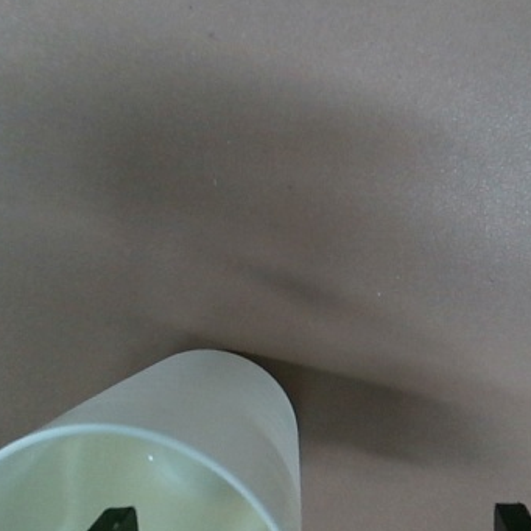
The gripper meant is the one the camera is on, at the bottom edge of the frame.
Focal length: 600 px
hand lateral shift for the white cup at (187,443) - left by 0.8 inches
